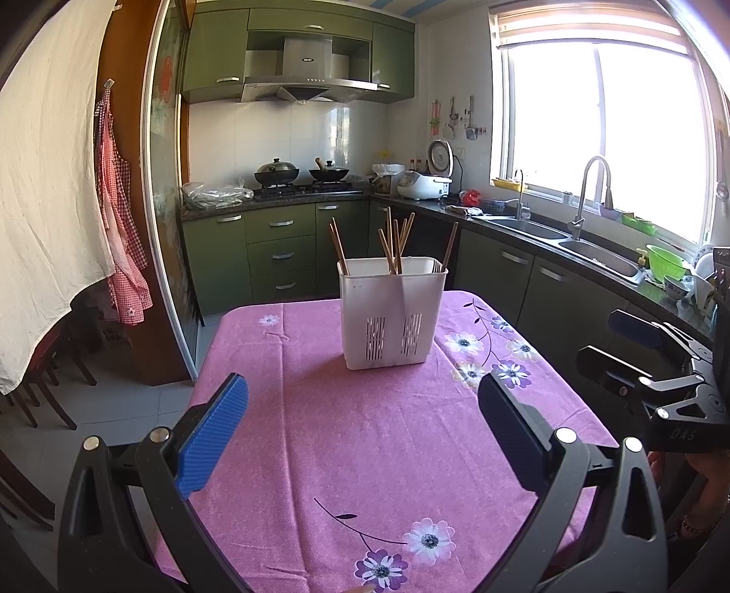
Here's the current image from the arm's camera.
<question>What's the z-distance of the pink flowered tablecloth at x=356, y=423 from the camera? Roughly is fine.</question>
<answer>Approximately 33 cm.</answer>
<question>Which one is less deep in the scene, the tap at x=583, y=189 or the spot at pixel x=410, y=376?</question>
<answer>The spot at pixel x=410, y=376.</answer>
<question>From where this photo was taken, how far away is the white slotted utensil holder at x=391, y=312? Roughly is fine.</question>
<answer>Approximately 37 cm.</answer>
